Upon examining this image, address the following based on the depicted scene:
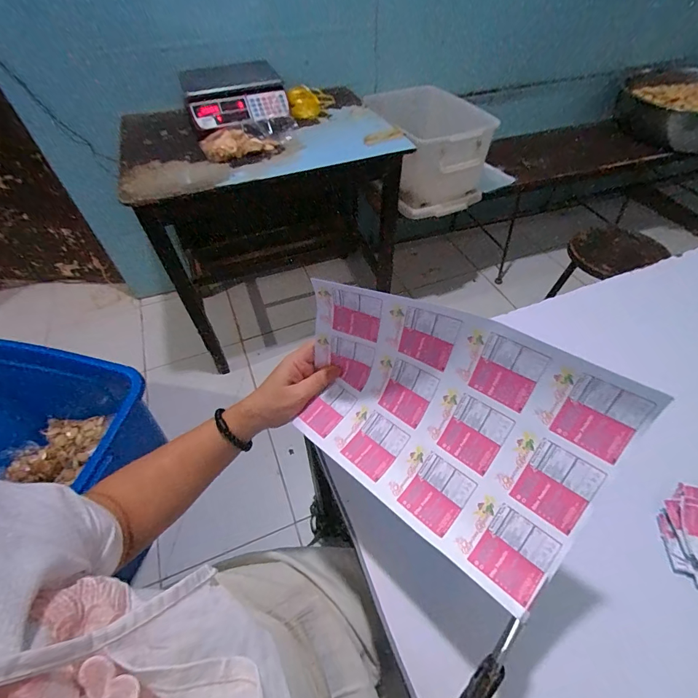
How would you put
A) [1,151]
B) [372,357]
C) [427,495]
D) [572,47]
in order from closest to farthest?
[427,495] < [372,357] < [1,151] < [572,47]

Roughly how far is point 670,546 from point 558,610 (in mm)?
156

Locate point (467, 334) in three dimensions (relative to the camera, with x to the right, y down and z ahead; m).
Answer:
(0.105, -0.013, 0.330)

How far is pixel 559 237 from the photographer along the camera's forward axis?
1.729 m

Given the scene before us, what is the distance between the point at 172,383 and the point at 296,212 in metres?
0.858

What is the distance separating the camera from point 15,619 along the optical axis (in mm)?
181

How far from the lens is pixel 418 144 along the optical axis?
107.9 centimetres

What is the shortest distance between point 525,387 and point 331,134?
0.962 metres

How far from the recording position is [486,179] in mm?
1366

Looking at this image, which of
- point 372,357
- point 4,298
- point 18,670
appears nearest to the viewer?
point 18,670

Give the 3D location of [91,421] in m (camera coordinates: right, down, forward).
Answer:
(-0.739, 0.208, 1.072)

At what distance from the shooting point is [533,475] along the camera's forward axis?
312 millimetres

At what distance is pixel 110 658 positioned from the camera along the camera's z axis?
0.193m

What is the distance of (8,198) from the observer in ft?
4.873

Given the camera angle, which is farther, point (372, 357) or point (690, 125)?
point (690, 125)

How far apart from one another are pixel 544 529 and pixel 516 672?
169 millimetres

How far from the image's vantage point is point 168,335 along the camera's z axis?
6.462 ft

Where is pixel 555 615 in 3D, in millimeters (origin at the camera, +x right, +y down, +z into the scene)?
(207, 268, 374)

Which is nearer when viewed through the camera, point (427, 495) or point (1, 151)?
point (427, 495)

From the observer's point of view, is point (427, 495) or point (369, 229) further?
point (369, 229)

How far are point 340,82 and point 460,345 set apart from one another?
1294mm

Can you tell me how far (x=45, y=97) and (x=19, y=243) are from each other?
89.0 cm

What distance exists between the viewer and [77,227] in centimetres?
156.5
